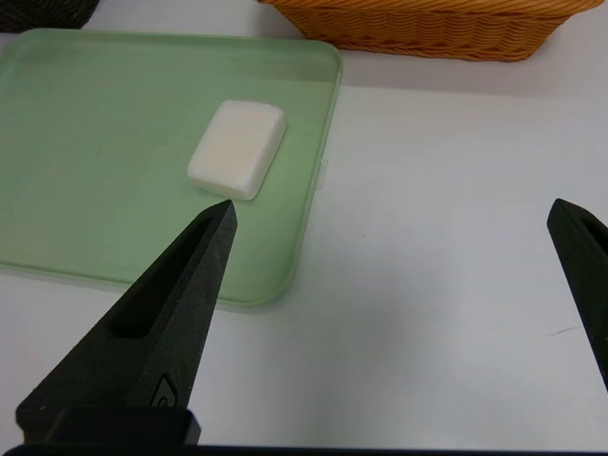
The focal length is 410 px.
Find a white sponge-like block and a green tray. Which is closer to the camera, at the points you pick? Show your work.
White sponge-like block: pixel (237, 148), depth ≈ 34.1 cm
Green tray: pixel (74, 152), depth ≈ 39.2 cm
Compare the depths: 34.1 < 39.2
Closer to the camera: white sponge-like block
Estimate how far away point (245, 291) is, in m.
0.32
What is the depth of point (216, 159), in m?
0.34
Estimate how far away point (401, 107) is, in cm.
37.8
